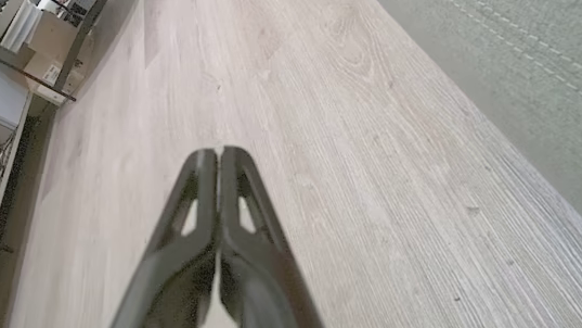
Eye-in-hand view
Which is the more distant of the spot at 552,34 and the spot at 21,204? Tell me briefly.
The spot at 21,204.
Tell me how far it is between the spot at 21,204 and the spot at 70,83. Tell me briefly.
Best guess: 0.59 m.
How far is the spot at 28,142 from me, looking through this camera? Tell me briefly.
2.68 m from the camera.
Work out how far the spot at 77,16 is from the camera's viewpoint. Tell me briefly.
That's 2.60 m.
Distance of the spot at 76,108 from the lens? Tell me briefly.
Estimated at 2.27 m.
